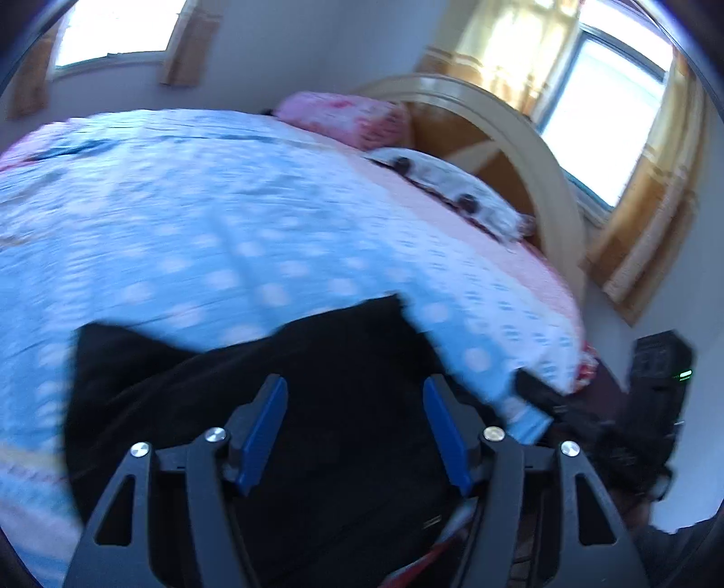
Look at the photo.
Relative to the camera, is the bed at (204, 226) farther off than the curved wooden headboard at (557, 190)?
=> nope
dist the bed at (204, 226) to the white patterned pillow at (453, 190) (centimeters)? Use a full sentence.
=> The vector from the bed at (204, 226) to the white patterned pillow at (453, 190) has a length of 76.3 cm.
Which is farther out, the pink pillow at (344, 118) or the white patterned pillow at (453, 190)? Use a full sentence.
=> Of the two, the pink pillow at (344, 118) and the white patterned pillow at (453, 190), the farther is the pink pillow.
Is the camera more than 30 cm away from the spot at pixel (164, 321)?
=> nope
Between the spot at pixel (522, 178) and the spot at pixel (231, 465), which is further from where the shot was taken? Use a full sentence.
=> Of the pair the spot at pixel (231, 465) and the spot at pixel (522, 178), the one farther out is the spot at pixel (522, 178).
What's the as-the-crow-flies distance from the curved wooden headboard at (557, 190) to the spot at pixel (411, 293) (centimeters)? Use a full sentence.
=> In the real scene, the curved wooden headboard at (557, 190) and the spot at pixel (411, 293) are separated by 95.5 cm, point to point.
How far is the pink pillow at (344, 118) from the spot at pixel (231, 465) (centimeters)? Use a full sentence.
=> As the crow flies, the pink pillow at (344, 118) to the spot at pixel (231, 465) is 128.1 cm.
The spot at pixel (512, 114) to the spot at pixel (164, 321), how far (centimeters)? Reply in plain English.
=> Straight-line distance, the spot at pixel (512, 114) to the spot at pixel (164, 321): 133.1 cm.
